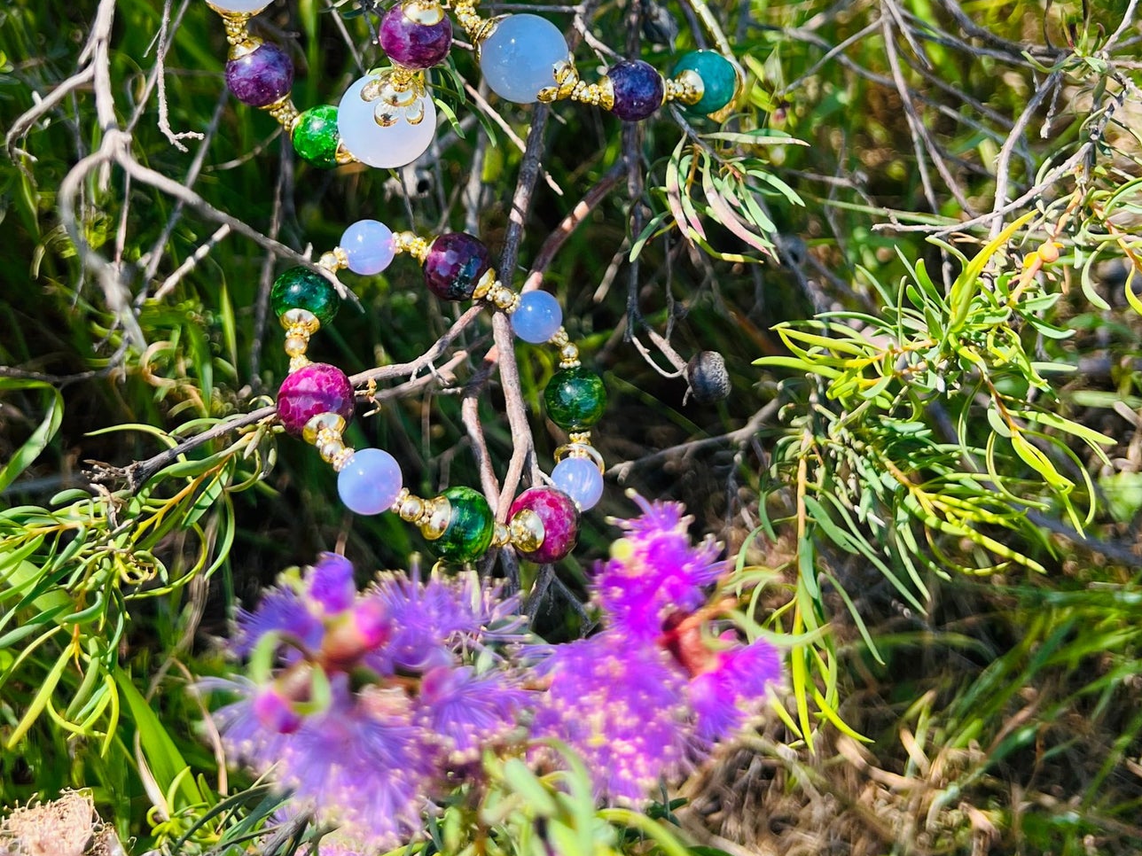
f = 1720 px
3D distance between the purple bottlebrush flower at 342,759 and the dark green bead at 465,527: 7.5 centimeters
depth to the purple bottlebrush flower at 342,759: 21.6 centimeters
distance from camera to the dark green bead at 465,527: 28.8 centimeters
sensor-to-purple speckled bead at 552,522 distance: 29.2 centimeters
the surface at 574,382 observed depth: 32.6 centimeters
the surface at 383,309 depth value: 39.0 centimeters
